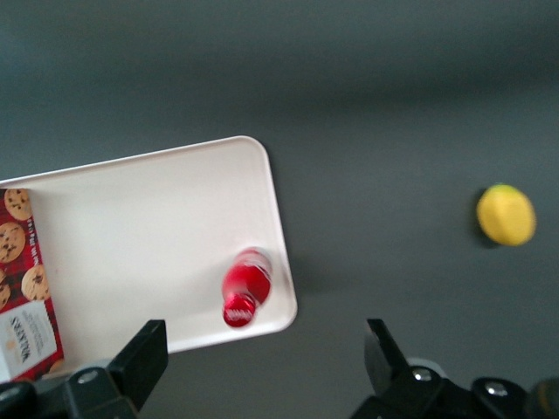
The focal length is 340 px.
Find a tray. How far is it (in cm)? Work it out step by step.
Location: (142, 233)
Edge pixels: (47, 274), (281, 229)
Size in the image = √((281 - 47)² + (274 - 229)²) = 238 px
Actual size ≈ 31.5 cm
Depth = focal length × actual size / size in the image = 340 × 31.5 / 238 = 45.0 cm
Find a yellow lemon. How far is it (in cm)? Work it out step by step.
Location: (505, 209)
Edge pixels: (506, 185), (506, 244)
Size in the image = 244 - 185 = 59 px
Actual size ≈ 7.9 cm
Depth = focal length × actual size / size in the image = 340 × 7.9 / 59 = 45.5 cm
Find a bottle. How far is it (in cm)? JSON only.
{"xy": [245, 290], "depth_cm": 31.8}
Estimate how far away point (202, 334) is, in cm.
45.6
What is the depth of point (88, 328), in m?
0.45
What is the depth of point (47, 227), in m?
0.44
